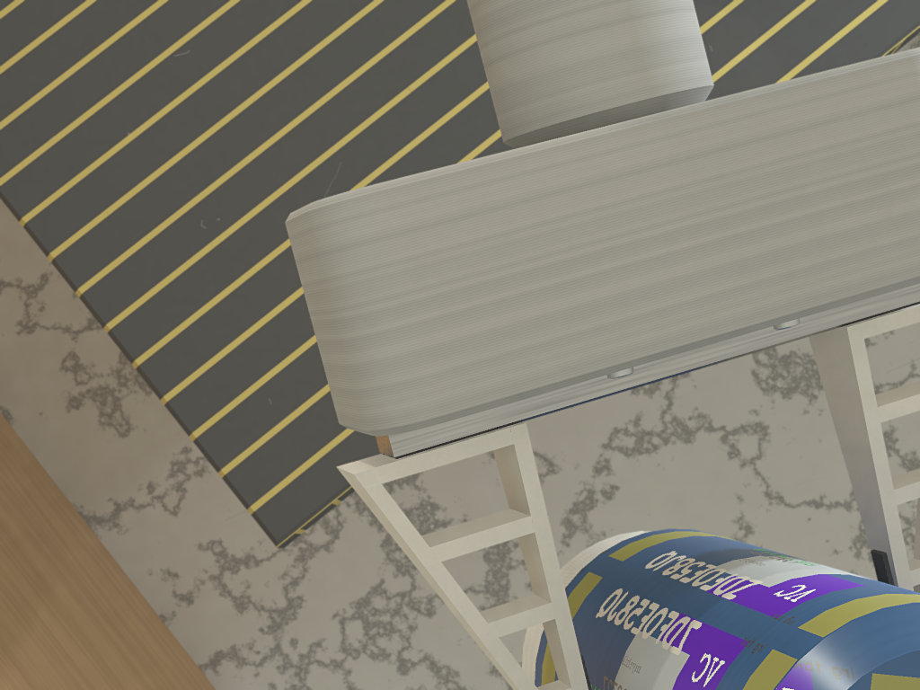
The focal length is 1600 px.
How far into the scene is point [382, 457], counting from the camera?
298 mm
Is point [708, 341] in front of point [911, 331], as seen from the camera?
yep
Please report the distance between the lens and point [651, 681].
291 mm
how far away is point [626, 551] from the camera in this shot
347 mm
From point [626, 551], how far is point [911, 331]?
1130 mm
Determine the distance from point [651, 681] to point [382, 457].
64 mm
